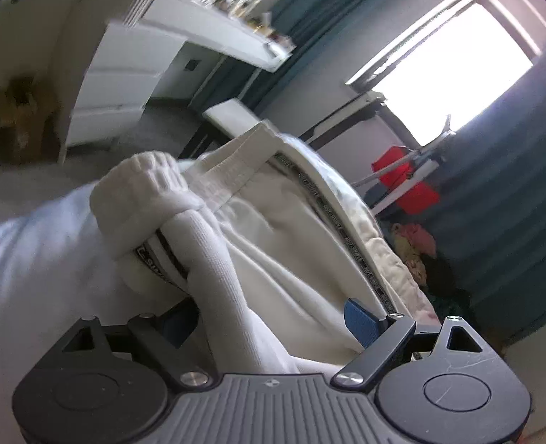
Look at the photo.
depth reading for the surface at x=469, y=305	1.47m
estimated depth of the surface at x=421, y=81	1.40m
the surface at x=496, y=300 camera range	1.38m
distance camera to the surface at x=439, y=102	1.38m
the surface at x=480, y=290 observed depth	1.43m
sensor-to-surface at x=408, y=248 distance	1.31m
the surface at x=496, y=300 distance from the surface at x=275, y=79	2.23m
